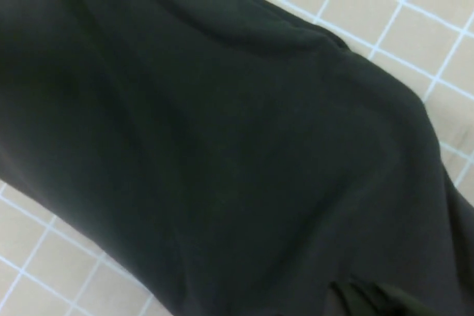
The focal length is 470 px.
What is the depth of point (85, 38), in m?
0.33
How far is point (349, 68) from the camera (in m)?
0.32
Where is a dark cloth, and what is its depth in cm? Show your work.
Location: (189, 120)
Opposite edges: (123, 265), (302, 20)
Size in the image = √((302 - 123)² + (265 - 20)²) = 303 px
True size ≈ 21.7 cm
Depth = focal length · true size / size in the image = 470 · 21.7 / 303 = 33.7 cm
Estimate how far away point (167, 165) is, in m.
0.33
